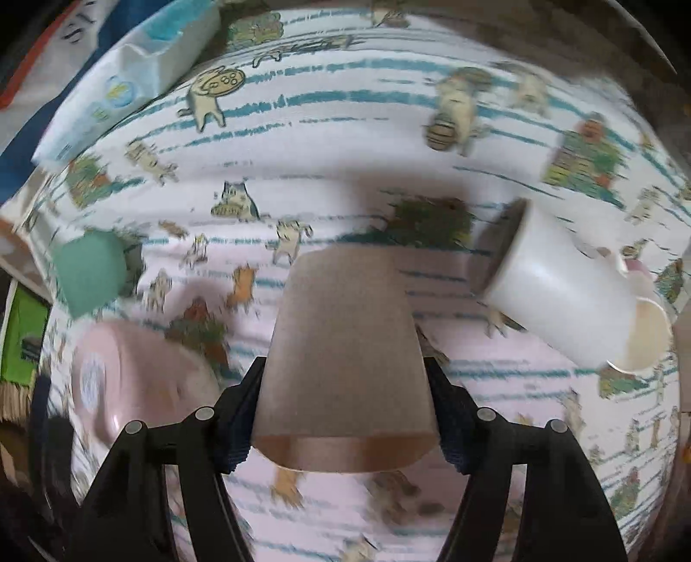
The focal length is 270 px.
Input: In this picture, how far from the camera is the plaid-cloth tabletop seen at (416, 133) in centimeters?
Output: no plaid-cloth tabletop visible
Input: The spot at (156, 110) is how far from the white cup seen at (562, 294) in centimeters?
Output: 26.6 cm
Input: What's the range from the camera to the spot at (505, 321) in centimeters?
Output: 17.6 cm
Input: Point to the tabletop.
Output: (346, 173)
Input: Quick one: the spot at (318, 317) or the spot at (472, 432), which is farther out from the camera?
Output: the spot at (318, 317)
